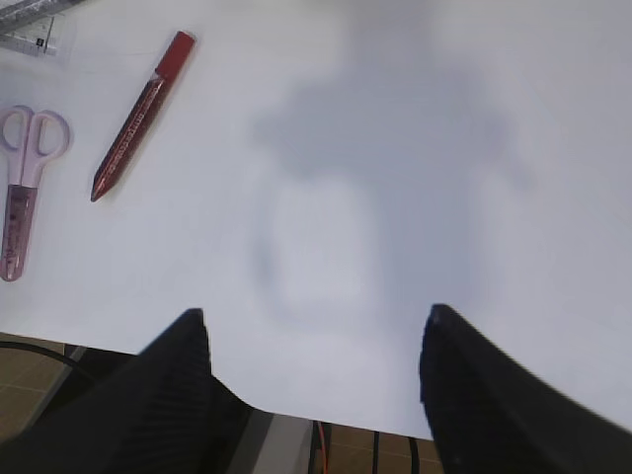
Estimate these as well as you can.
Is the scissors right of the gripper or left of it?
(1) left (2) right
(1)
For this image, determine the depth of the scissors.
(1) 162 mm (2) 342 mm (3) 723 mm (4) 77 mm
(2)
